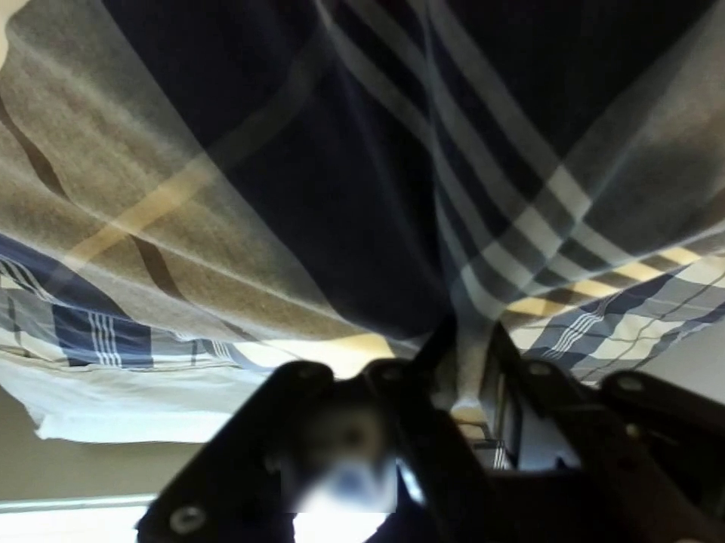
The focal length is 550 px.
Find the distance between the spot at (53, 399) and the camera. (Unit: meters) 1.213
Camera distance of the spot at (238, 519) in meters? 0.085
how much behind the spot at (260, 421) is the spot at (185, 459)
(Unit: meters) 1.646
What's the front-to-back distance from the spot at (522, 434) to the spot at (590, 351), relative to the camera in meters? 1.167
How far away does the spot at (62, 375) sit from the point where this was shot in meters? 1.128
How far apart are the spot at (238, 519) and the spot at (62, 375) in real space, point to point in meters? 1.211
